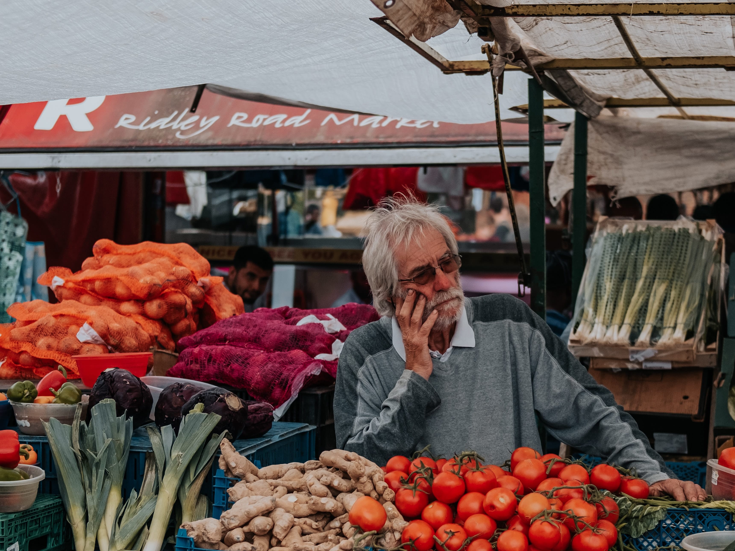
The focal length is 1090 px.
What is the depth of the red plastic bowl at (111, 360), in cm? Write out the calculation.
Endpoints: (78, 372), (152, 364)
True size ≈ 32.6 cm
Apparent size = √((152 - 78)² + (372 - 364)²) = 74 px
Depth = focal length · true size / apparent size = 1090 · 32.6 / 74 = 480.2 cm
